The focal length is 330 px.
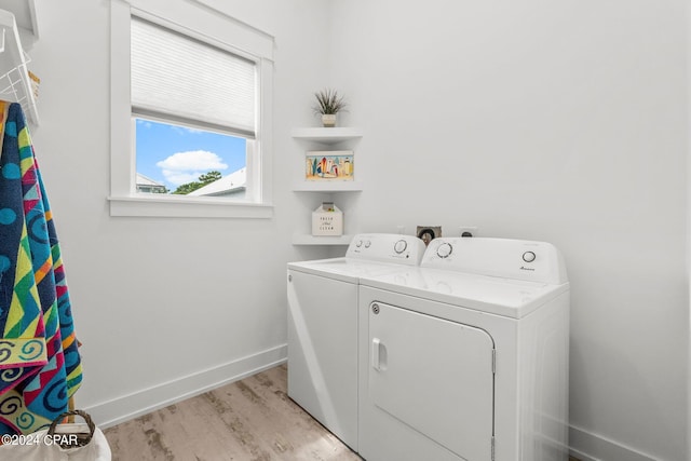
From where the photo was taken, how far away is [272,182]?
89.6 inches

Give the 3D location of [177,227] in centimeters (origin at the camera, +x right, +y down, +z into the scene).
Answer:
(-95, -2, 188)

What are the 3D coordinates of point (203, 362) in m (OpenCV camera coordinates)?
(-0.86, 0.79, 2.00)

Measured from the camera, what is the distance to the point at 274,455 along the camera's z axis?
1476 millimetres

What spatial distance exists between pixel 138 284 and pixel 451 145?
1870 millimetres

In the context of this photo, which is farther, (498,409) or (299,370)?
(299,370)

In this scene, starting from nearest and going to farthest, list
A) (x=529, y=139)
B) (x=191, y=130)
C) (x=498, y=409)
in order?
(x=498, y=409)
(x=529, y=139)
(x=191, y=130)

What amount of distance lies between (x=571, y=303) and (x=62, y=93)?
2495mm

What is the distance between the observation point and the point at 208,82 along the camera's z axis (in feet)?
6.70

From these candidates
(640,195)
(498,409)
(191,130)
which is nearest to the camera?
(498,409)

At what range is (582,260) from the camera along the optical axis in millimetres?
1441

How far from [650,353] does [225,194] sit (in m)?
2.29

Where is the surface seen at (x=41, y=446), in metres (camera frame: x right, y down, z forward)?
(-0.84, 0.60, 0.92)

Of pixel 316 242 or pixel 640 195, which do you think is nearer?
pixel 640 195

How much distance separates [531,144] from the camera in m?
1.58

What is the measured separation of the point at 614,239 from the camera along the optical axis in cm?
136

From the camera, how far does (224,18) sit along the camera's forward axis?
204 centimetres

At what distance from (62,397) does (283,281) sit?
4.62 ft

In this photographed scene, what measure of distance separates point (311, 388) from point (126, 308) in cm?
105

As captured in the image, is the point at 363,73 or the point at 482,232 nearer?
the point at 482,232

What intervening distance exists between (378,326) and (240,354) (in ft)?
3.98

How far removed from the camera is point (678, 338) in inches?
48.6

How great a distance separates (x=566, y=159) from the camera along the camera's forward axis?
147cm
